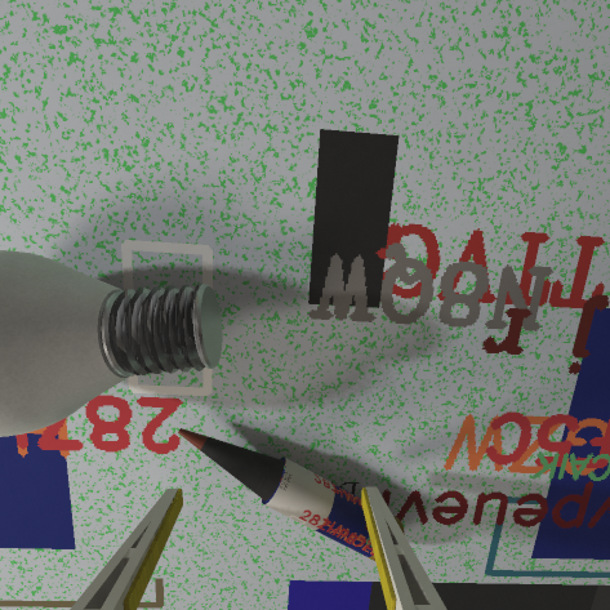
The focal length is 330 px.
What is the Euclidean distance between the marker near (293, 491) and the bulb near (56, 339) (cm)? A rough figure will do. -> 9 cm.
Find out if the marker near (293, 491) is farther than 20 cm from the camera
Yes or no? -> No.
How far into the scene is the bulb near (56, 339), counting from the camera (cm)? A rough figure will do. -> 8 cm.
